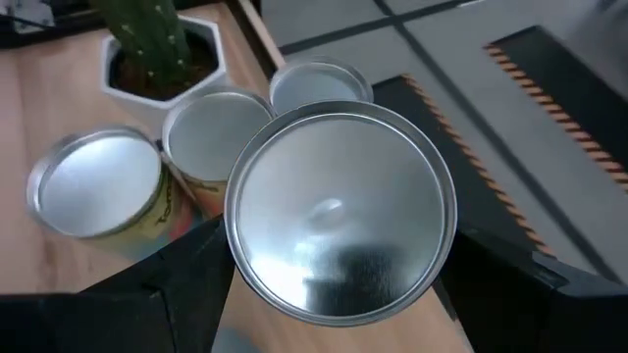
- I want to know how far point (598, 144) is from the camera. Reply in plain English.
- About 152.7 cm from the camera.
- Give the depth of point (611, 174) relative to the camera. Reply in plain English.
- It's 145.4 cm away.
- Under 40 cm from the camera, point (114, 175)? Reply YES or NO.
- YES.
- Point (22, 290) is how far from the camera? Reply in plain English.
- Somewhere near 36.1 cm.
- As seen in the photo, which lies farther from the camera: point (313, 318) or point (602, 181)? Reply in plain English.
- It would be point (602, 181).
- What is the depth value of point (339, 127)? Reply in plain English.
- Its depth is about 10.1 cm.
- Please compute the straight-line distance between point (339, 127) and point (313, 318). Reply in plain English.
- Approximately 5.7 cm.
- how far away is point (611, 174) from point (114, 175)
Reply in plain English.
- Roughly 196.1 cm.
